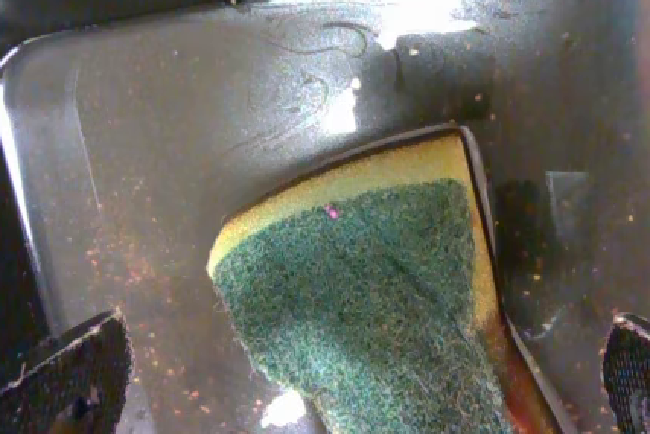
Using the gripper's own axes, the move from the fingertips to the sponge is 0.3 cm to the left, 1.5 cm up and 0.3 cm forward.
